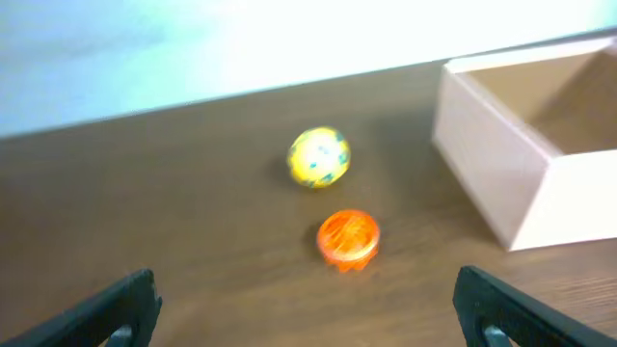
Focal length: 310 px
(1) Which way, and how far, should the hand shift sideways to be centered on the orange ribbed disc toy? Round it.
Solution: 3 cm right
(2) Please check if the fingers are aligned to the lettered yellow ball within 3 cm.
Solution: No
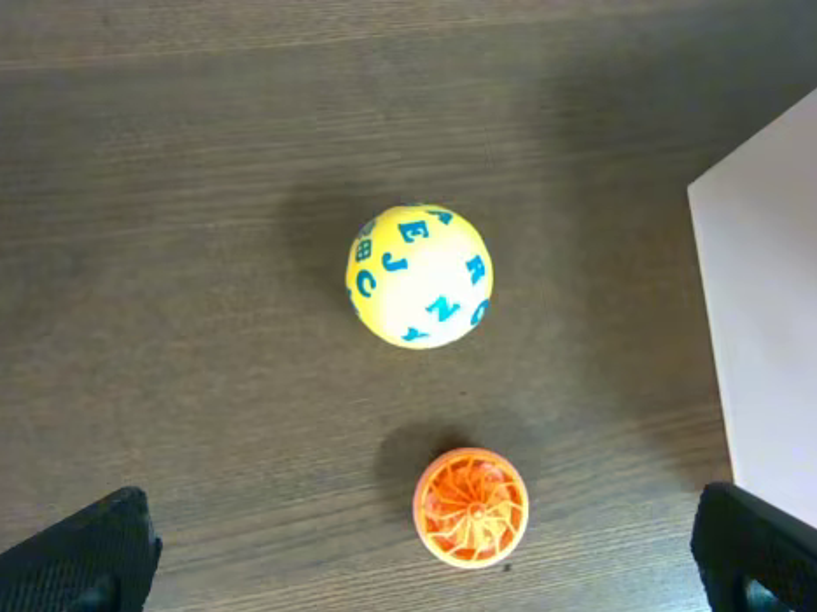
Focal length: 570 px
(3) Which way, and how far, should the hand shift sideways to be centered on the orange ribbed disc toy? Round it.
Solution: 2 cm right
